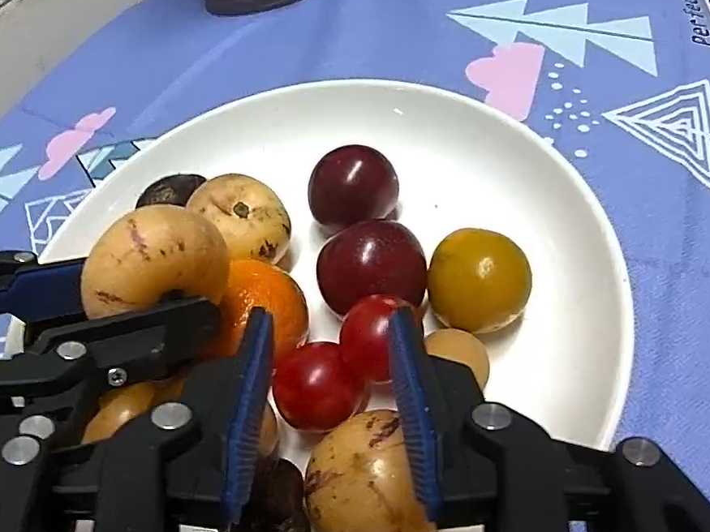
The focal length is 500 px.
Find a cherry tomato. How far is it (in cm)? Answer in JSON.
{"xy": [373, 338], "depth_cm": 14.5}
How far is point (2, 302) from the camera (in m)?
0.128
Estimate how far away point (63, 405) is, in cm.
8.7
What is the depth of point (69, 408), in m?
0.088
